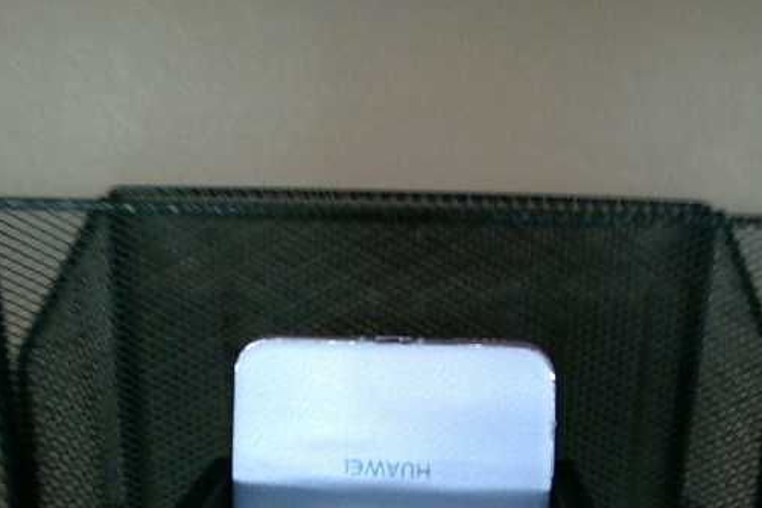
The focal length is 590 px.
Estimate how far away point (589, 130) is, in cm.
23.6
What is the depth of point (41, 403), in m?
0.185
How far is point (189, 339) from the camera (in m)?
0.239
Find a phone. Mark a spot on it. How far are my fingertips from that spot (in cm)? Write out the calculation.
Where the fingertips would meet: at (398, 481), depth ~ 16.4 cm
Phone: at (394, 449), depth ~ 13.8 cm
Ahead = object depth - fingertip depth = 13.8 - 16.4 = -2.6 cm
Right of the fingertips ~ 0.1 cm
Down from the fingertips ~ -1.7 cm
Total distance = sqrt(ahead**2 + right**2 + down**2) = sqrt((-2.6)**2 + 0.1**2 + (-1.7)**2) = 3.1 cm
